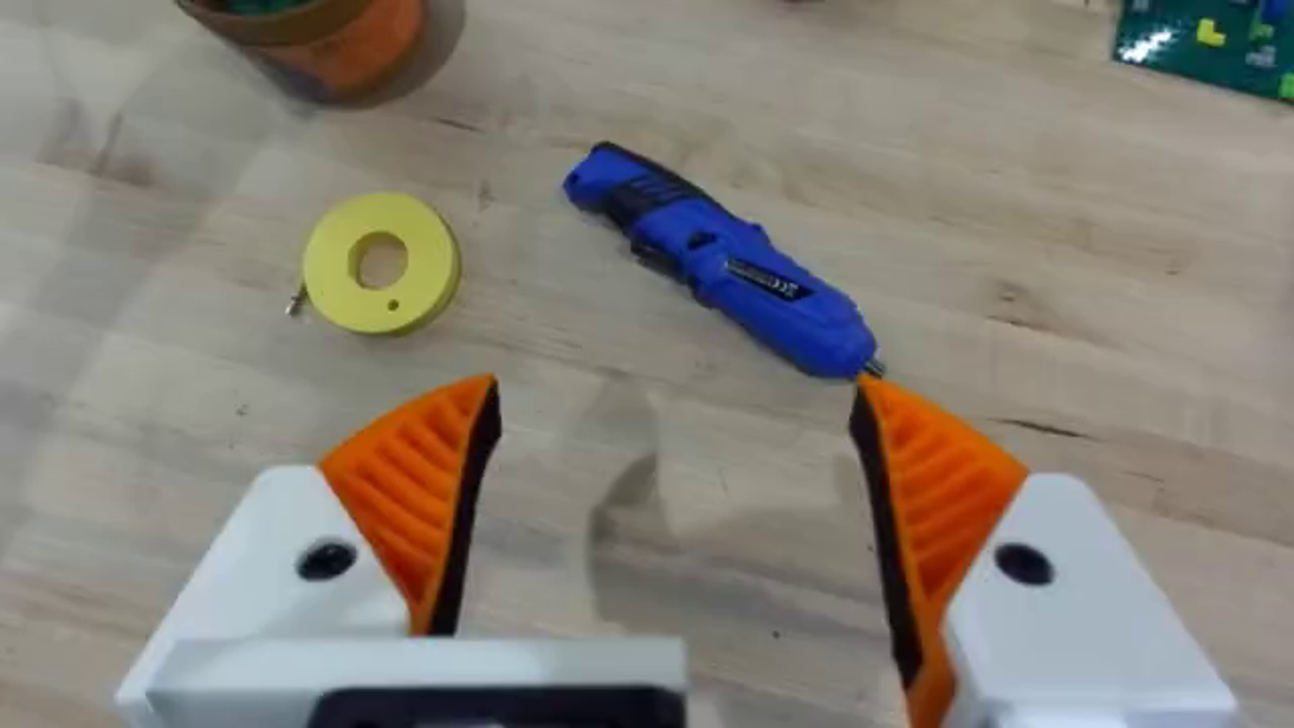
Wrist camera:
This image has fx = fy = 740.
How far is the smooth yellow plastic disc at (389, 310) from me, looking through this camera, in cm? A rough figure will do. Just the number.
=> 44
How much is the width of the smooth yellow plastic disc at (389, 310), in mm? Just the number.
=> 93
